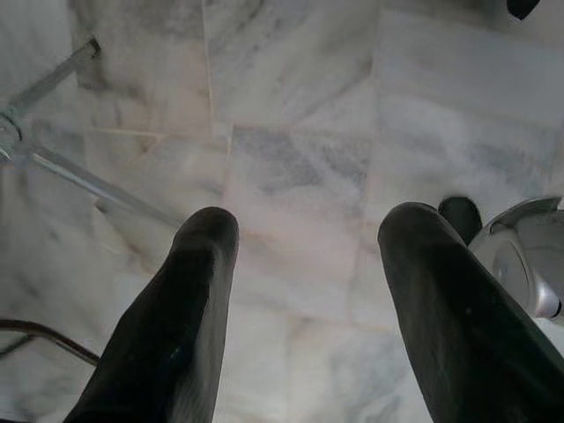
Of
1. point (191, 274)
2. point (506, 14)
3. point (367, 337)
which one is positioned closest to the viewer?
point (191, 274)

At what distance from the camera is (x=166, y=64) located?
66.8cm

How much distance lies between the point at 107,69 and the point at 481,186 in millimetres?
730

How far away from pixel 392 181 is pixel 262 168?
233mm

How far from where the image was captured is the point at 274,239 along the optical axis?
0.677 metres

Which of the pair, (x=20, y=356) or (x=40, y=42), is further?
(x=20, y=356)

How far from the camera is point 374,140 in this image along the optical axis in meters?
0.607

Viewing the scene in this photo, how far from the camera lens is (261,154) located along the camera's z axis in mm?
654

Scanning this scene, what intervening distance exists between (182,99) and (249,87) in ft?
0.440

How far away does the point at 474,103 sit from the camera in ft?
1.845

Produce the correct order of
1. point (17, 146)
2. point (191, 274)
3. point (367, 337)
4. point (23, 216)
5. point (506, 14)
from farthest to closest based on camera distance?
point (23, 216), point (367, 337), point (506, 14), point (17, 146), point (191, 274)

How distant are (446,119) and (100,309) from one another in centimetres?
82.9

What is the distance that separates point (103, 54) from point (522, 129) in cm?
77.0

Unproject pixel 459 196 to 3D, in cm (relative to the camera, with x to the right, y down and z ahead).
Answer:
(29.4, -2.6, 59.0)

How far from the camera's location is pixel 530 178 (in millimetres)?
561

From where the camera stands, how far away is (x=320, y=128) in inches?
24.52

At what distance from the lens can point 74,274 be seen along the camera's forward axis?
83.0cm

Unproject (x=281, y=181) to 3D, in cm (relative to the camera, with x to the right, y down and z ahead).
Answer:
(-0.3, -5.6, 65.5)

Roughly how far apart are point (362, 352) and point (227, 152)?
1.504ft

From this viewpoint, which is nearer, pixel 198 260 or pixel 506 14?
pixel 198 260

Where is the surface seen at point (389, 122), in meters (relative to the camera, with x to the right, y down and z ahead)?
(0.178, -0.152, 0.596)

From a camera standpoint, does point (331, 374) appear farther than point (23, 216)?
No

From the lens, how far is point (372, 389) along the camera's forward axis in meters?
0.682
